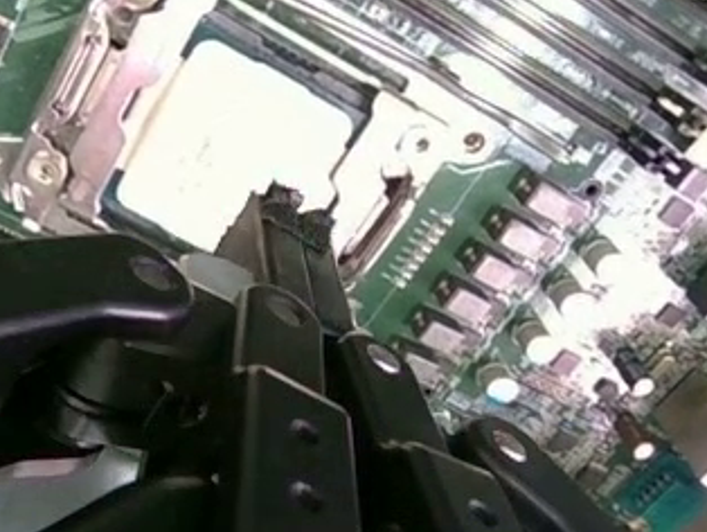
**Farther one, pixel x=669, y=77 or pixel x=176, y=361? Tell me briefly.**
Pixel x=669, y=77 is further away.

**Farther one, the cpu at x=224, y=140 or pixel x=287, y=285? Tell me briefly.**
The cpu at x=224, y=140 is further away.

**Farther one, pixel x=505, y=50 or pixel x=518, y=388? Tell me briefly.**
Pixel x=518, y=388 is further away.

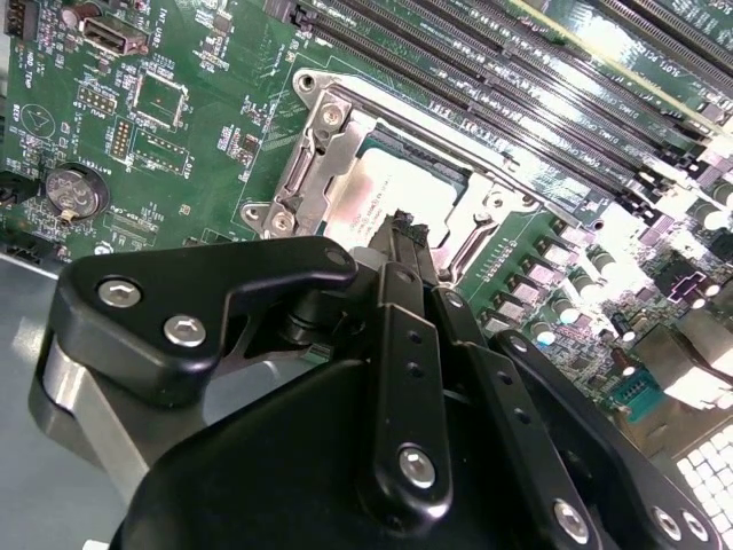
**Farther one, the cpu at x=384, y=189 or pixel x=574, y=493? Tell me briefly.**
The cpu at x=384, y=189 is further away.

**Farther one, the cover at x=322, y=138 or pixel x=434, y=471? Tell me briefly.**
The cover at x=322, y=138 is further away.

**Farther one, pixel x=482, y=392 or pixel x=533, y=370? Tell me briefly.**
Pixel x=533, y=370 is further away.

